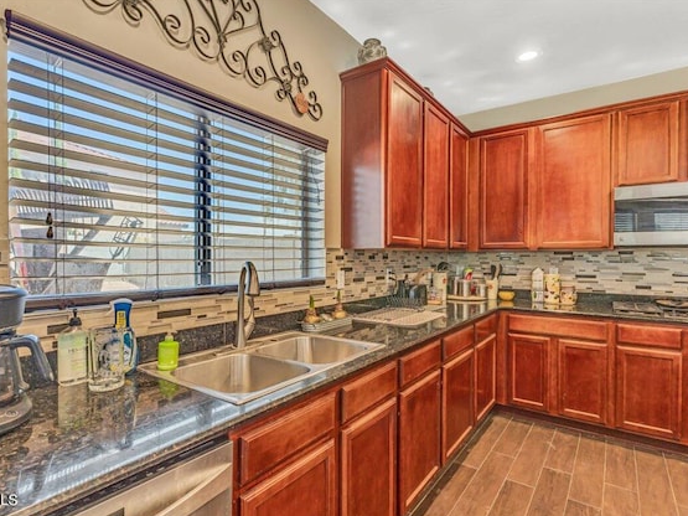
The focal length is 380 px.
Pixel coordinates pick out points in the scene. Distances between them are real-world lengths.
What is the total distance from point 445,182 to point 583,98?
59.8 inches

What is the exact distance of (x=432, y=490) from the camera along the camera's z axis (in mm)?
2099

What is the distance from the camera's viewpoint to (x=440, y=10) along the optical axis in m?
2.28

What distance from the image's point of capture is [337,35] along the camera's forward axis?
2441 mm

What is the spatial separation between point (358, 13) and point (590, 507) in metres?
2.97

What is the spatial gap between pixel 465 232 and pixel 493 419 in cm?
153

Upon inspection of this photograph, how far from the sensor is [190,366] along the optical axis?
1376mm

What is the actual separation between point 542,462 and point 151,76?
2918mm

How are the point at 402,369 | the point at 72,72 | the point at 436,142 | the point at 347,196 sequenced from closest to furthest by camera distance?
the point at 72,72 → the point at 402,369 → the point at 347,196 → the point at 436,142

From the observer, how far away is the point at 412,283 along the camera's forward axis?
3161 mm

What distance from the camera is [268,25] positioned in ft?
6.32

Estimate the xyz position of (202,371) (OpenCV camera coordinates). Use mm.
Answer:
(-537, 430, 1426)

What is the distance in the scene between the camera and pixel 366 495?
1.49m

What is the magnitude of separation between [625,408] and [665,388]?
267 mm

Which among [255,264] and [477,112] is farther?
[477,112]

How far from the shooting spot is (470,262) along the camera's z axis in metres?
3.87

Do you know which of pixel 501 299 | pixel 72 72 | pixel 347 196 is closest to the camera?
pixel 72 72

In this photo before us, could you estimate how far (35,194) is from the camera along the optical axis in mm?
1150

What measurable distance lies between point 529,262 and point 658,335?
45.8 inches

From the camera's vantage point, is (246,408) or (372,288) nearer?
(246,408)

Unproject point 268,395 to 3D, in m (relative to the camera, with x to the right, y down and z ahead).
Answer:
(-0.22, 0.40, 1.11)

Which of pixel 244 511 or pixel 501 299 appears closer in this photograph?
pixel 244 511

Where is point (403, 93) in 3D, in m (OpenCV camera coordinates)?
(0.37, -1.03, 2.43)
